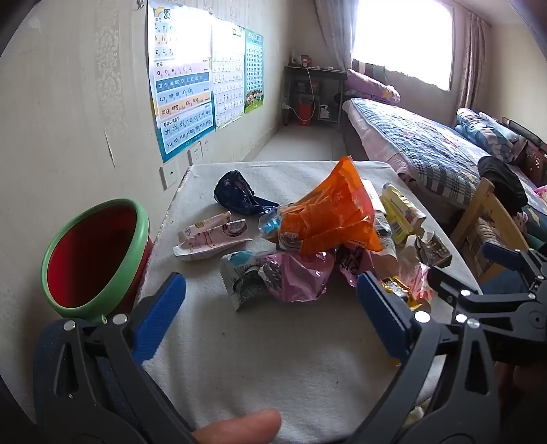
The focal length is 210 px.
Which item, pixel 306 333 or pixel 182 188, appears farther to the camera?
pixel 182 188

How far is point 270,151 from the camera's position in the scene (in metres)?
1.68

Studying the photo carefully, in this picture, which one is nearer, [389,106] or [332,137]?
[389,106]

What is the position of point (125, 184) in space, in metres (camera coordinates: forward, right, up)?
(0.490, -0.419, 0.087)

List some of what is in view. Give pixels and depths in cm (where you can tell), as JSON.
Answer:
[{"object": "table", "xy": [273, 368], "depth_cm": 16.8}, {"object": "bin", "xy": [95, 263], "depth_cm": 33.0}, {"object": "bed", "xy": [420, 146]}, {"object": "orange bag", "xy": [328, 212], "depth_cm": 20.9}]

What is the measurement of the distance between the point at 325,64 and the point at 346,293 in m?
2.67

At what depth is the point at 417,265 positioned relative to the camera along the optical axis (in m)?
0.24

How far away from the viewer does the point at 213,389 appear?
0.14 meters

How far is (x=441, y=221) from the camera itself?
0.53 m

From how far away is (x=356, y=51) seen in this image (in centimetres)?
182.8

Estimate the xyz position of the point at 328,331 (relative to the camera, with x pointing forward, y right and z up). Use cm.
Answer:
(20.0, 6.1, -12.8)

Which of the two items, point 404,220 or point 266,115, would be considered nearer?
point 404,220

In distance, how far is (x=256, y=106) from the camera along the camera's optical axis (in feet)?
4.54

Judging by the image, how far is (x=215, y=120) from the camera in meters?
0.91

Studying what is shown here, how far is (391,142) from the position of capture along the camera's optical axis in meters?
0.61

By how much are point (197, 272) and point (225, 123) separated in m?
0.95

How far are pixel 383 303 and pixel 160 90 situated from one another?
2.427ft

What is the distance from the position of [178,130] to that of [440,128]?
1823mm
